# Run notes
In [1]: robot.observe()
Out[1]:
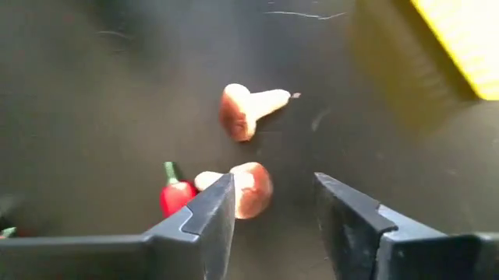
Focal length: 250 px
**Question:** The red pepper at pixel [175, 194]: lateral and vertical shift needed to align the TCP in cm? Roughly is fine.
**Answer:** left: 5 and down: 2

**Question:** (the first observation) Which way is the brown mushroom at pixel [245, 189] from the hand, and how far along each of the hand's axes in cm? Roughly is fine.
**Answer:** left: 2, down: 1 and forward: 2

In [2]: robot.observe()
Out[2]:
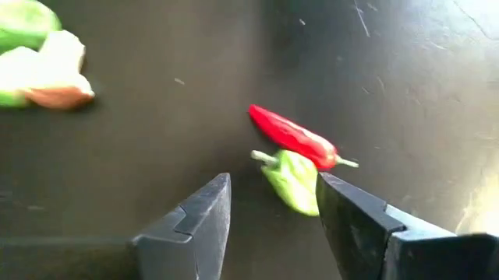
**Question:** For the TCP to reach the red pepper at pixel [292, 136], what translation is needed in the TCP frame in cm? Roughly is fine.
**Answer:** right: 1, up: 1 and forward: 3

